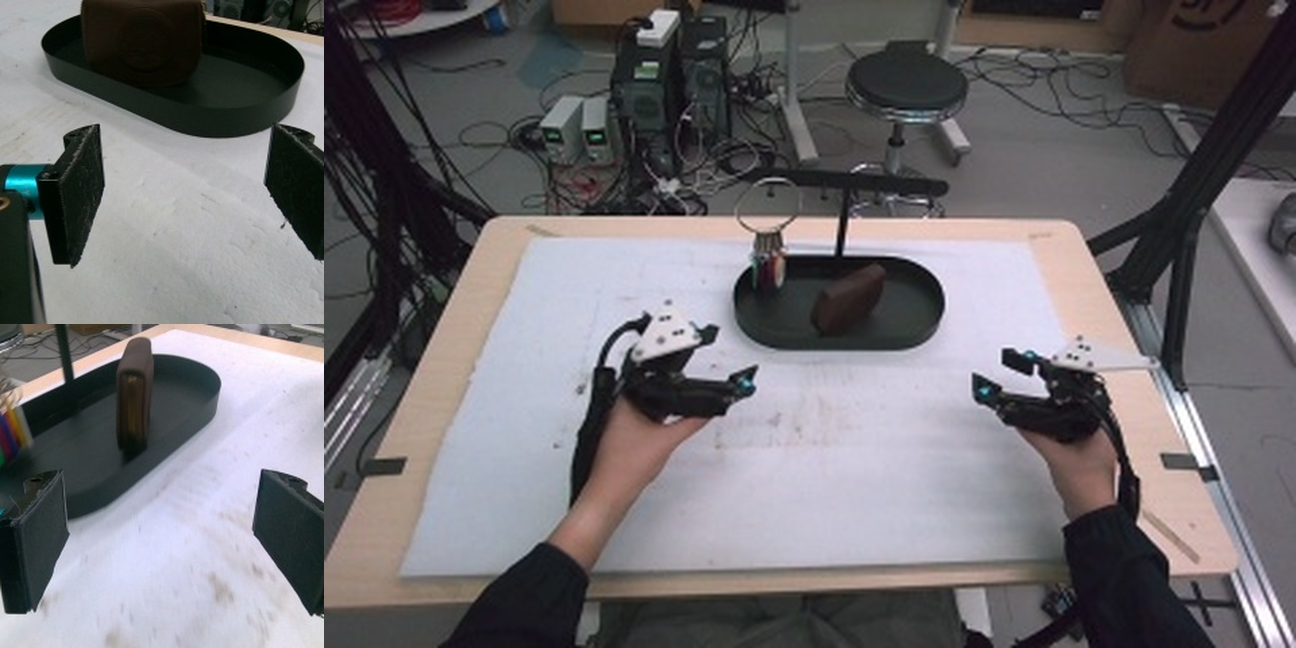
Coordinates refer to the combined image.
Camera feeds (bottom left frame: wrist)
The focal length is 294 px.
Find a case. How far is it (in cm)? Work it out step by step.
Location: (134, 391)
Opposite edges: (116, 398), (150, 398)
Apparent span = 150 − 116 = 34 px
True span ≈ 3.0 cm
Distance from the camera = focal length × true span / apparent span = 294 × 3.0 / 34 = 25.9 cm
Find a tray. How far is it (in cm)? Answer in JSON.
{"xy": [186, 405], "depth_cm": 36.0}
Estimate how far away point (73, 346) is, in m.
2.248
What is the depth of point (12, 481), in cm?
27.1
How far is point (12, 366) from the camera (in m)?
2.006
